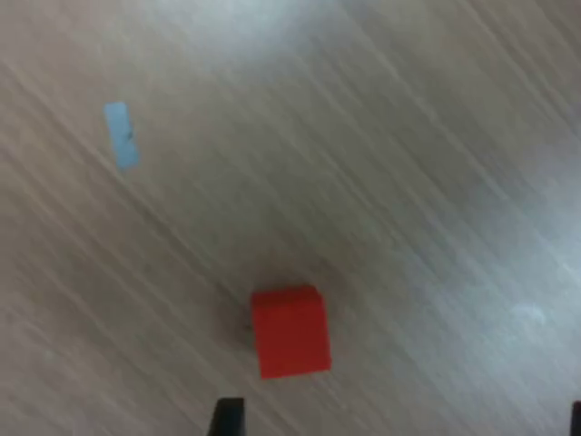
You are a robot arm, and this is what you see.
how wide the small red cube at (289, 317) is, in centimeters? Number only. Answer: 2.4
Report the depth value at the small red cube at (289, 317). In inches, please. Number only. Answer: 7.5
